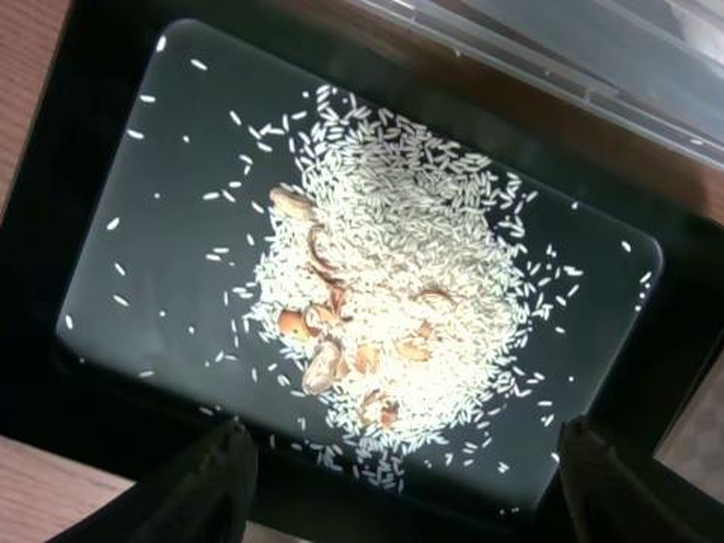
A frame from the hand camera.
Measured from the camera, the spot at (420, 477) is 24 cm away.
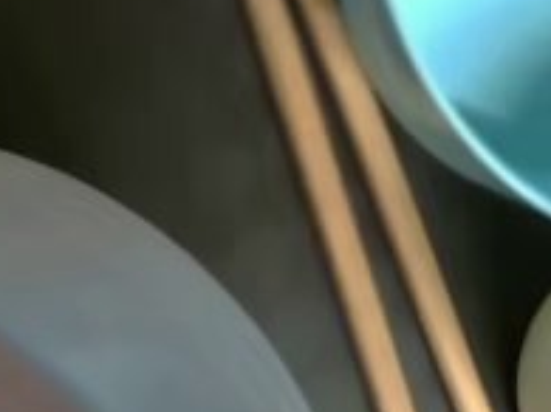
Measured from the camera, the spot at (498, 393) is 20 cm away.
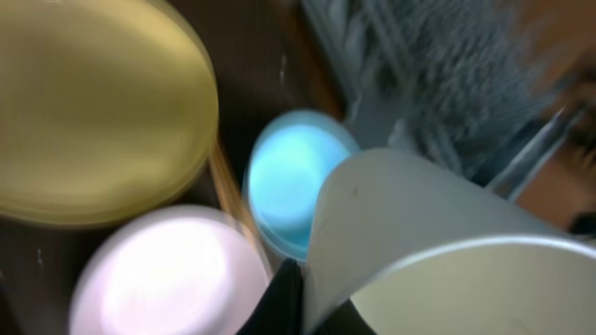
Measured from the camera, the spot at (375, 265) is 6 cm away.
